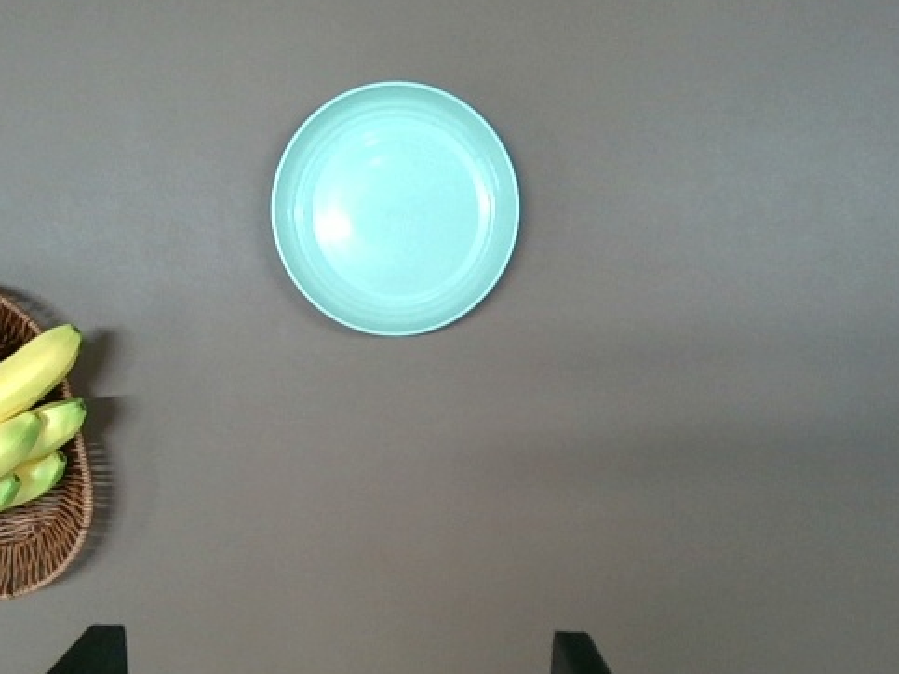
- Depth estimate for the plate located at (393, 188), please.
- approx. 0.593 m
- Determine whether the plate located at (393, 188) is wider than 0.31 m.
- no
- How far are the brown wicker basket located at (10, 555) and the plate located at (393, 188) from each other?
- approx. 0.471 m
